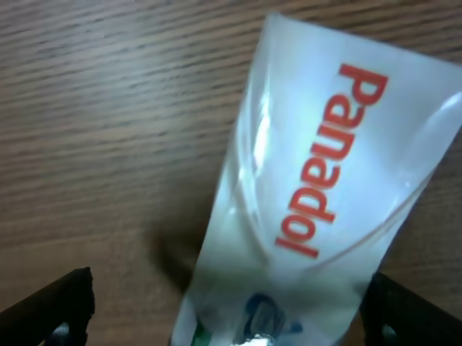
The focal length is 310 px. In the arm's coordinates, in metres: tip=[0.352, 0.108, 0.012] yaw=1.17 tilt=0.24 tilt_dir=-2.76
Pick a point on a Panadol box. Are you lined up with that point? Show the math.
Panadol box: at (322, 193)
Spot straight below the gripper: (225, 284)
Offset right in the picture ~ 0.025 m
Offset up in the picture ~ 0.032 m
Picture right, in the arm's axes = (cos(yaw), sin(yaw)) = (cos(1.17), sin(1.17)) = (0.390, 0.921)
Picture up, in the arm's axes = (-sin(yaw), cos(yaw)) = (-0.921, 0.390)
Move = offset right * picture right + offset up * picture up = 0.025 * (0.390, 0.921) + 0.032 * (-0.921, 0.390) = (-0.020, 0.036) m
Goal = tip + move = (0.352, 0.108) + (-0.020, 0.036) = (0.332, 0.144) m
Distance to move = sqrt((-0.020)**2 + 0.036**2) = 0.041 m
Lined up (within 0.02 m)? 0.041 >= 0.02, so no
